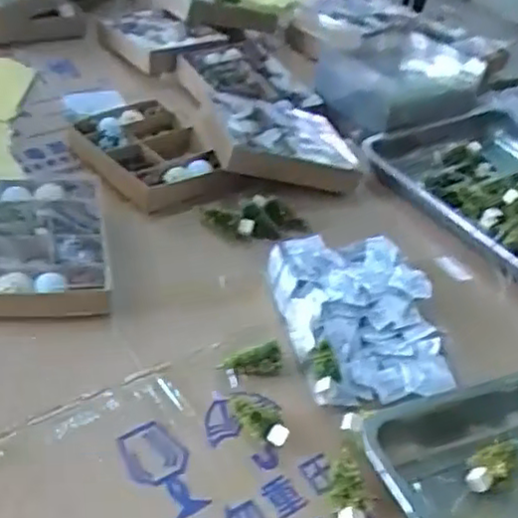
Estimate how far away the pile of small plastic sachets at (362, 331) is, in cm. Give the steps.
Opposite edges: (315, 234), (358, 406)
True size ≈ 20.1 cm
Size in pixels = √((358 − 315)² + (406 − 234)²) = 177 px
Focal length ≈ 690 px
Distance = focal length × true size ÷ size in pixels = 690 × 20.1 ÷ 177 = 78.4 cm
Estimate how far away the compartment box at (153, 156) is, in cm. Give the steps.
Opposite edges: (67, 132), (239, 178)
True size ≈ 26.0 cm
Size in pixels = √((239 − 67)² + (178 − 132)²) = 178 px
Distance = focal length × true size ÷ size in pixels = 690 × 26.0 ÷ 178 = 100.8 cm
